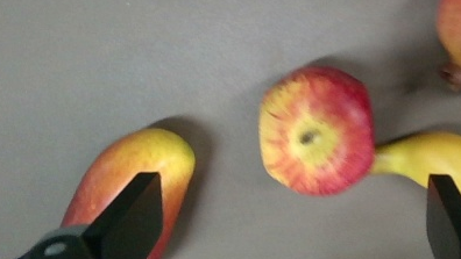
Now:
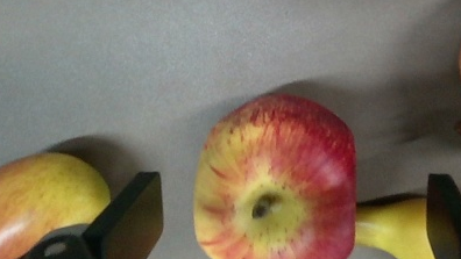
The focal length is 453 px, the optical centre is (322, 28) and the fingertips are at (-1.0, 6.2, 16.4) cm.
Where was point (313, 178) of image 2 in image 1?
[340, 112]
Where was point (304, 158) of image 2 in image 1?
[332, 100]
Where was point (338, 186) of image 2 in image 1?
[358, 116]
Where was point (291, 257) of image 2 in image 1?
[332, 169]
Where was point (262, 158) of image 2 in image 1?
[303, 102]
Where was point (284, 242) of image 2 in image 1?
[325, 160]
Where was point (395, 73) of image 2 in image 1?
[393, 41]
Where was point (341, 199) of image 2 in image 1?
[361, 124]
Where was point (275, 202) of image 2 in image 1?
[315, 135]
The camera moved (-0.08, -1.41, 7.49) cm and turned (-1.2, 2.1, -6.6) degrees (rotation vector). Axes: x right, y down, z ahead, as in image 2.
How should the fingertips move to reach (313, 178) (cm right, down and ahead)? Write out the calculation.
In image 1: (340, 112)
Lens distortion: small
Corrected for the turn = (340, 112) rotated by (1.2, -2.1, 6.6) degrees = (314, 103)
Parallax in y = 103 - 178 = -75 px
Pixels from centre = 103 - 28 = 75 px
Depth = (focal length × move down - pixels from centre × move ahead) / parallax = (453 × (-1.41) - 75 × 7.49) / (-75) = (-638.73 - 561.75) / (-75) = -1200.48 / (-75) = 16.0 cm
Right of the camera = (x - centre x) × depth / focal length = (313 - 322) × 16.0 / 453 = -0.3 cm
Down from the camera = (y - centre y) × depth / focal length = (178 - 28) × 16.0 / 453 = 5.3 cm
From the fingertips = (right, down, depth) - fingertips = (-0.3, 5.3, 16.0) - (-1.0, 6.2, 16.4) = (0.7, -0.9, -0.4) cm
Between the fingers? yes
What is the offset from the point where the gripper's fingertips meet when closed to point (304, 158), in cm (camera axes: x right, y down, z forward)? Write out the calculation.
In image 1: (332, 100)
Lens distortion: small
Corrected for the turn = (332, 100) rotated by (1.2, -2.1, 6.6) degrees = (308, 90)
Parallax in y = 90 - 158 = -68 px
Pixels from centre = 90 - 28 = 62 px
Depth = (focal length × move down - pixels from centre × move ahead) / parallax = (453 × (-1.41) - 62 × 7.49) / (-68) = (-638.73 - 464.38) / (-68) = -1103.11 / (-68) = 16.2 cm
Right of the camera = (x - centre x) × depth / focal length = (304 - 322) × 16.2 / 453 = -0.6 cm
Down from the camera = (y - centre y) × depth / focal length = (158 - 28) × 16.2 / 453 = 4.6 cm
From the fingertips = (right, down, depth) - fingertips = (-0.6, 4.6, 16.2) - (-1.0, 6.2, 16.4) = (0.4, -1.6, -0.2) cm
Between the fingers? maybe
